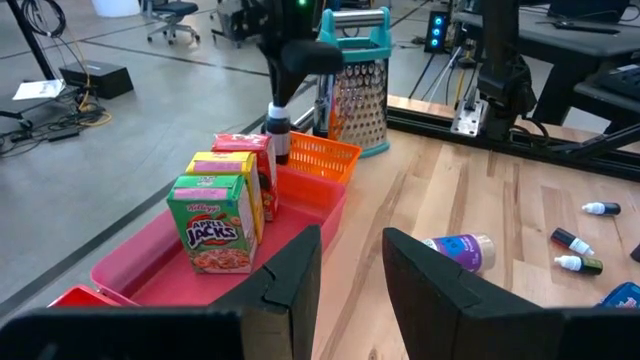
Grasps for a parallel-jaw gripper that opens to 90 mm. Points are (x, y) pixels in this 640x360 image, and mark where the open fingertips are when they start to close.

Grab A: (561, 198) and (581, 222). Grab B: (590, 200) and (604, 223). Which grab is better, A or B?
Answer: B

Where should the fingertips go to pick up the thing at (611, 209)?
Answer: [[574, 208], [624, 211]]

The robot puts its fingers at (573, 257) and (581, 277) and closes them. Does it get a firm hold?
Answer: Yes

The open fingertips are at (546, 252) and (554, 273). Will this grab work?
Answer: No

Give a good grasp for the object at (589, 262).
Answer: [[573, 253], [584, 283]]

